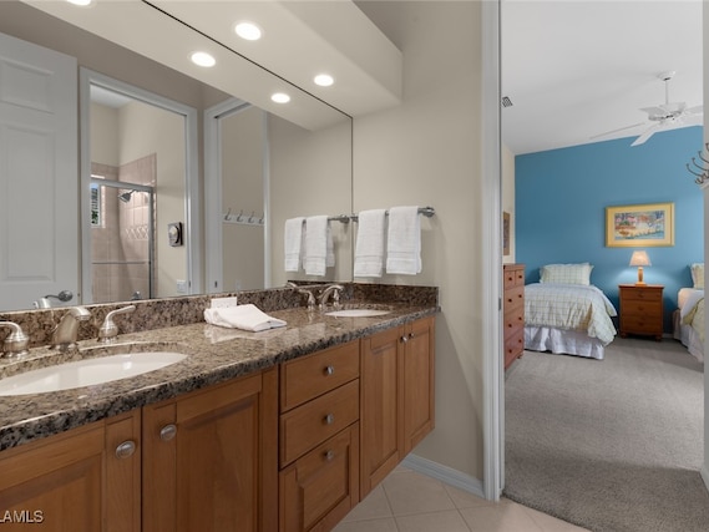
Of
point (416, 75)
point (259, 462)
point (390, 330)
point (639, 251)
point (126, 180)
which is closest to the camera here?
point (259, 462)

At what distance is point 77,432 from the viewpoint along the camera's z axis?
23.9 inches

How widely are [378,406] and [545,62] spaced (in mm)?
3537

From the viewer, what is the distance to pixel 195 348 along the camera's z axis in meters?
1.01

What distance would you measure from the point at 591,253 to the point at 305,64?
18.7 feet

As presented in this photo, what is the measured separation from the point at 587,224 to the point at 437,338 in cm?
510

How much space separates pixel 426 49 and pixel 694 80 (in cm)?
363

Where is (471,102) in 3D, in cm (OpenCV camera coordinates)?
(58, -81, 175)

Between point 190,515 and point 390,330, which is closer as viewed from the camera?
point 190,515

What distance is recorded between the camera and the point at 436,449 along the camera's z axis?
1.89 meters

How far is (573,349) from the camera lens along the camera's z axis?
13.0 ft

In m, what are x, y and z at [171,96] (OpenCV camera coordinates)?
(-0.71, -0.66, 1.38)

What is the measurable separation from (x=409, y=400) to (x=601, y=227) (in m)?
5.45

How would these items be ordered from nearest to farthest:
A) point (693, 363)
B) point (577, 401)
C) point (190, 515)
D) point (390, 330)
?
1. point (190, 515)
2. point (390, 330)
3. point (577, 401)
4. point (693, 363)

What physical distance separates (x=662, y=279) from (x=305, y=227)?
5.53 meters

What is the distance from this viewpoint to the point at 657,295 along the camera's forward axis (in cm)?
469

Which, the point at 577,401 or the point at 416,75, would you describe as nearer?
the point at 416,75

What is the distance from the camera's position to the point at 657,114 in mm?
3532

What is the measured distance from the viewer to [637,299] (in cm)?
482

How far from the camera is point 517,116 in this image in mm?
4582

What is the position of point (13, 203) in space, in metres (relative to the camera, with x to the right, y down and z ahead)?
(-0.94, -0.17, 0.98)

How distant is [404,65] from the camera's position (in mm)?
1980

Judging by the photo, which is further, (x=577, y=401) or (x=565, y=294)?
(x=565, y=294)
